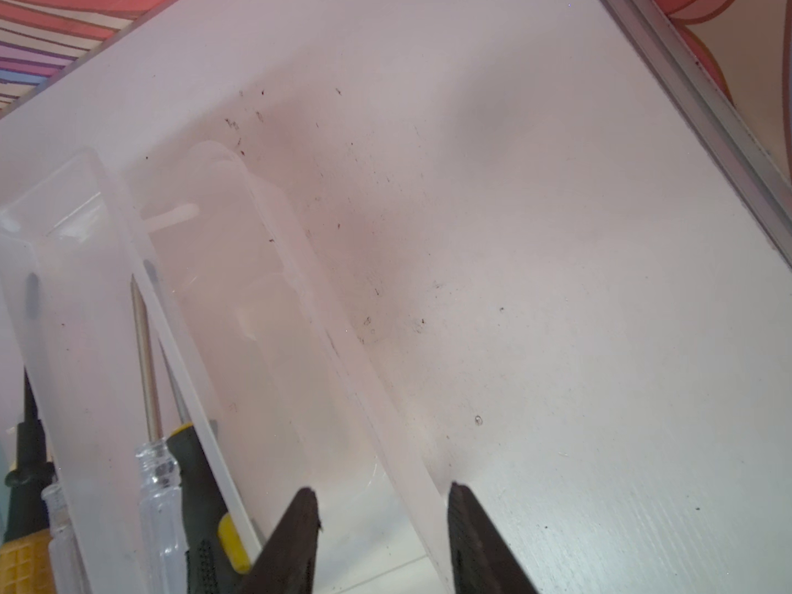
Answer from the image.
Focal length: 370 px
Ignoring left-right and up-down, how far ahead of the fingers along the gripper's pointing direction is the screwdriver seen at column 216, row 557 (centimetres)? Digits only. 1.9
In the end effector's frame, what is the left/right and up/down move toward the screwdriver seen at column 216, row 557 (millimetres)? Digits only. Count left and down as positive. [57, 52]
